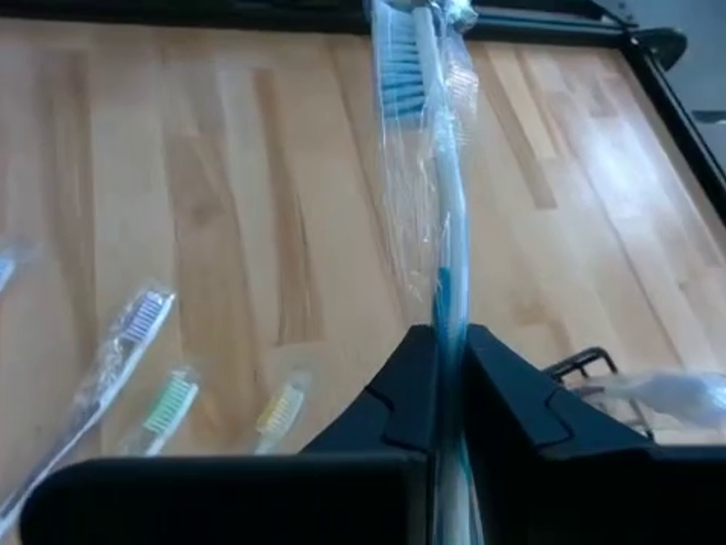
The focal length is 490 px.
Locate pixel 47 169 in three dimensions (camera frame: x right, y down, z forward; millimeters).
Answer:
(-200, -66, 332)

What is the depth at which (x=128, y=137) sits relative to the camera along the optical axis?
1.160 ft

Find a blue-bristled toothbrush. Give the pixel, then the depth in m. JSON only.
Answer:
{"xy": [452, 230], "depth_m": 0.103}

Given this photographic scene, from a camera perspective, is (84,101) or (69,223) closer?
(69,223)

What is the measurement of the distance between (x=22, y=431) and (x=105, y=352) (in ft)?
0.170

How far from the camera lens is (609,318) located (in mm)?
372

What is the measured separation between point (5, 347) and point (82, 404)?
0.175 feet

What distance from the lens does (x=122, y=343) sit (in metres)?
0.289

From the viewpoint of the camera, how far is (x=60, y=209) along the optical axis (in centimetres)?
32.2

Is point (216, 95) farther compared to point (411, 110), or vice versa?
point (216, 95)

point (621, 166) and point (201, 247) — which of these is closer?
point (201, 247)

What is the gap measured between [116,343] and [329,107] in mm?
236

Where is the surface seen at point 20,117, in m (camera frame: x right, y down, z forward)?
(-0.224, -0.102, 0.343)

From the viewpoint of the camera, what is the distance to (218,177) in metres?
0.355

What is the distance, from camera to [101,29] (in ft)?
1.272

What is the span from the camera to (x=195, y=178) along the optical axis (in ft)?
1.150

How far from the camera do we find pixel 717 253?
43.0 centimetres

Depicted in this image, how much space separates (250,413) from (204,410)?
2.5 cm
